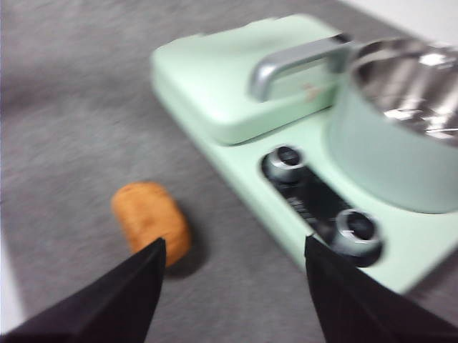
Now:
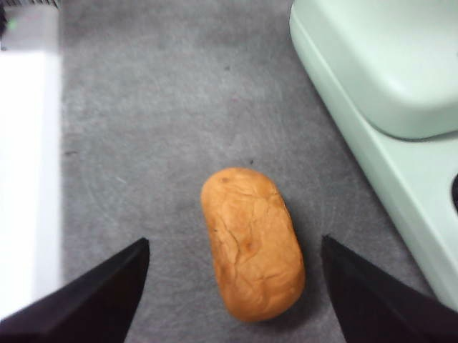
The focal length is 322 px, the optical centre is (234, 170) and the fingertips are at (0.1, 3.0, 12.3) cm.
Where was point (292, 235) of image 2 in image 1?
[175, 211]
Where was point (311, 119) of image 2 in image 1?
[183, 147]
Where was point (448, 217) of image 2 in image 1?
[257, 182]
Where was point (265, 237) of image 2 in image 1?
[157, 214]
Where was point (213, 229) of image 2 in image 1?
[123, 218]
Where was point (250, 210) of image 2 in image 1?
[145, 202]
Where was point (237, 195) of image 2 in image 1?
[136, 195]
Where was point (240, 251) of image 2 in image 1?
[142, 225]
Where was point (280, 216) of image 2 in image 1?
[166, 201]
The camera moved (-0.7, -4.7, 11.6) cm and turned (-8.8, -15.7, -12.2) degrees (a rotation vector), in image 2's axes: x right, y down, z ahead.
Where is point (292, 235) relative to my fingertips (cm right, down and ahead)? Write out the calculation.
Match in image 1: (175, 211)
Lens distortion: small
With the camera's turn undone = (175, 211) rotated by (8.8, 15.7, 12.2) degrees = (262, 157)
Shift in y = 157 - 235 = -78 px
Pixels from centre = 157 - 170 = -13 px
Depth = (focal length * move down - pixels from centre * move ahead) / shift = (322 * (-4.7) - (-13) * 11.6) / (-78) = (-1513.4 - (-150.8)) / (-78) = -1362.6 / (-78) = 17.5 cm
Right of the camera = (x - centre x) * depth / focal length = (292 - 234) * 17.5 / 322 = 3.2 cm
Down from the camera = (y - centre y) * depth / focal length = (235 - 170) * 17.5 / 322 = 3.5 cm
Offset = (right, down, depth) - fingertips = (3.2, 3.5, 17.5) - (0.1, 3.0, 12.3) = (3.1, 0.5, 5.2) cm
Would the fingertips close on that exact spot? no
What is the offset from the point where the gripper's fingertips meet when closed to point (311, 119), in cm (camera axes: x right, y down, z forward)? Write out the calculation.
Match in image 1: (183, 147)
Lens distortion: small
With the camera's turn undone = (183, 147) rotated by (8.8, 15.7, 12.2) degrees = (283, 96)
Shift in x = 283 - 311 = -28 px
Pixels from centre = 283 - 234 = 49 px
Depth = (focal length * move right - pixels from centre * move ahead) / shift = (322 * (-0.7) - 49 * 11.6) / (-28) = (-225.4 - 568.4) / (-28) = -793.8 / (-28) = 28.3 cm
Right of the camera = (x - centre x) * depth / focal length = (311 - 234) * 28.3 / 322 = 6.8 cm
Down from the camera = (y - centre y) * depth / focal length = (119 - 170) * 28.3 / 322 = -4.5 cm
Offset = (right, down, depth) - fingertips = (6.8, -4.5, 28.3) - (0.1, 3.0, 12.3) = (6.7, -7.5, 16.0) cm
Would the fingertips close on that exact spot? no
